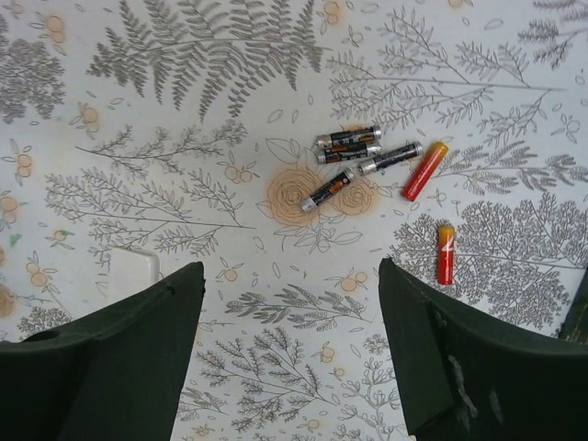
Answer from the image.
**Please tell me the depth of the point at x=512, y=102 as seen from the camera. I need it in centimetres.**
About 23.9 centimetres.

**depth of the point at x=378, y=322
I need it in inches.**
About 11.0 inches.

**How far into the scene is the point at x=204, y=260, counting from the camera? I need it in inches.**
About 10.6 inches.

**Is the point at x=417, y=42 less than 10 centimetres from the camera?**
No.

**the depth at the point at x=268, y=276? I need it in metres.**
About 0.272 metres.

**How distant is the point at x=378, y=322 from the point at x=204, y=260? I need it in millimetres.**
About 142 millimetres.

